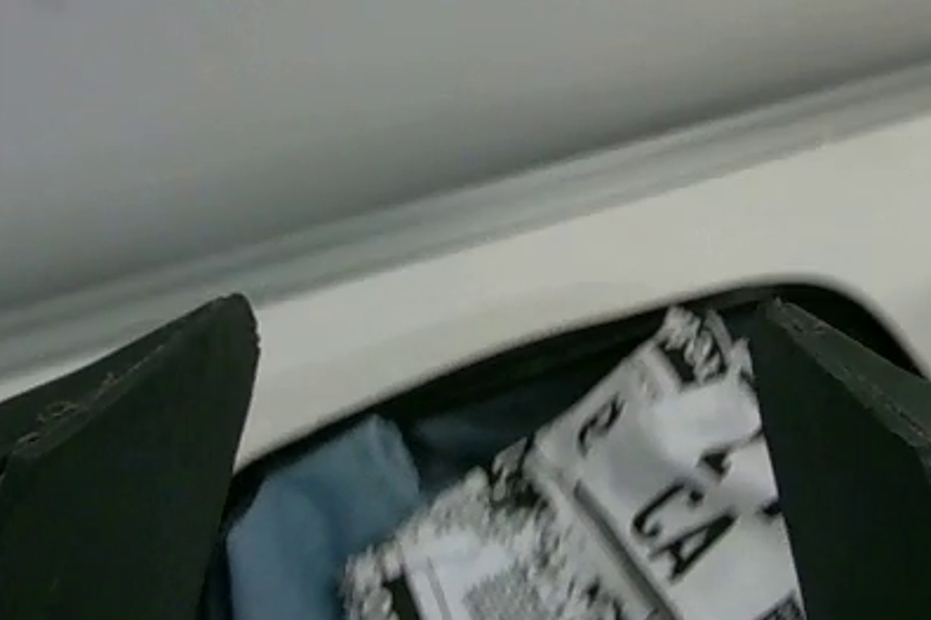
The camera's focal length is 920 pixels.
I need the approach-axis distance from the fingertips to the blue garment at x=342, y=499.

roughly 0.084 metres

Test item: indicate whether the blue garment at x=342, y=499 is located left or right of the gripper.

left

